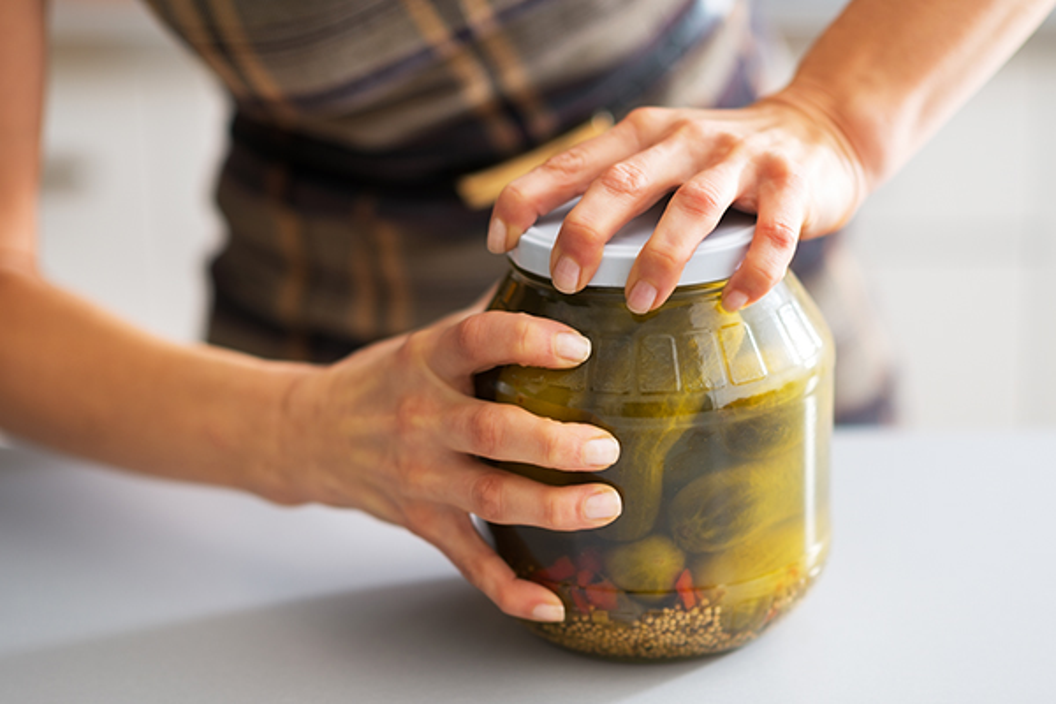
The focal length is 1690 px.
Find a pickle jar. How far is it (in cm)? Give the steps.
Location: (678, 451)
Endpoints: (657, 208), (689, 655)
Span in the image = √((689 - 657)² + (655 - 208)²) = 448 px
Physical span ≈ 18.3 cm
Distance from the camera = focal length · physical span / span in the image = 1690 · 18.3 / 448 = 69.0 cm
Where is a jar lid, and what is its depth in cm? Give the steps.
Location: (632, 243)
Endpoints: (509, 252), (750, 243)
Span in the image = √((750 - 509)² + (252 - 243)²) = 241 px
Physical span ≈ 9.7 cm
Distance from the camera = focal length · physical span / span in the image = 1690 · 9.7 / 241 = 68.0 cm
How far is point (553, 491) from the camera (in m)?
0.681
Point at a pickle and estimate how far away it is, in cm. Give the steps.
Location: (736, 504)
Endpoints: (671, 532), (801, 474)
Span in the image = √((801 - 671)² + (532 - 474)²) = 142 px
Physical span ≈ 5.8 cm
Distance from the camera = focal length · physical span / span in the image = 1690 · 5.8 / 142 = 69.0 cm
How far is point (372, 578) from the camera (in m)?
0.822
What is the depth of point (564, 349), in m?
0.668
